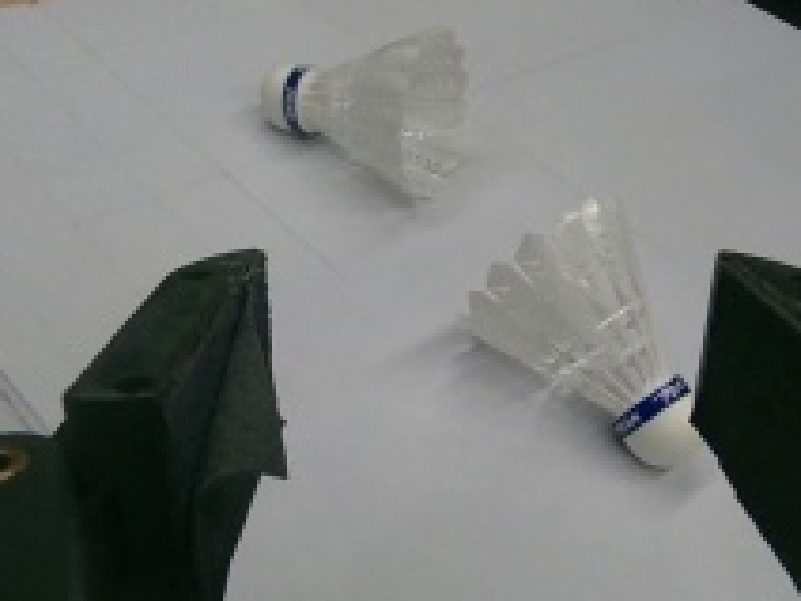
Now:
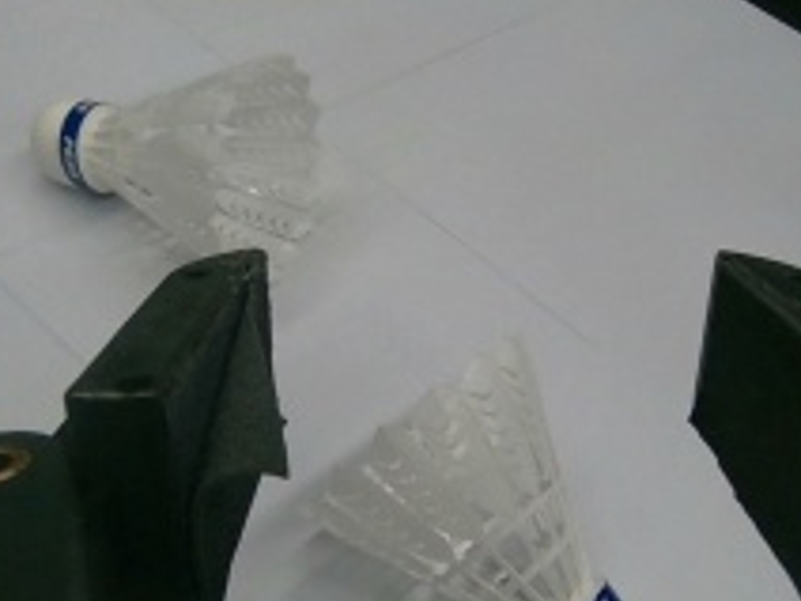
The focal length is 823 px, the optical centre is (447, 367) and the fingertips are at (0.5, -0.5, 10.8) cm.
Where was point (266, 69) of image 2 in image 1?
[432, 41]
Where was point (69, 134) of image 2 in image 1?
[292, 85]
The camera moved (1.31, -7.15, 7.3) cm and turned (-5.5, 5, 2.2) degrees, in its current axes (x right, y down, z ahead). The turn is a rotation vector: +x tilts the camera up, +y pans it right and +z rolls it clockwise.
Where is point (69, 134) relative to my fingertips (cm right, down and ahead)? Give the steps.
Same point in image 1: (292, 85)
Lens distortion: small
With the camera's turn undone = (292, 85) rotated by (5.5, -5, -2.2) degrees = (195, -6)
Parallax in y = -6 − 134 = -140 px
Pixels from centre = -6 − 367 = -373 px
Depth = (focal length × move down − pixels from centre × move ahead) / parallax = (823 × (-7.15) − (-373) × 7.3) / (-140) = (-5884.45 − (-2722.9)) / (-140) = -3161.55 / (-140) = 22.6 cm
Right of the camera = (x − centre x) × depth / focal length = (69 − 447) × 22.6 / 823 = -10.4 cm
Down from the camera = (y − centre y) × depth / focal length = (134 − 367) × 22.6 / 823 = -6.4 cm
Offset = (right, down, depth) − fingertips = (-10.4, -6.4, 22.6) − (0.5, -0.5, 10.8) = (-10.9, -5.9, 11.8) cm
Between the fingers? no
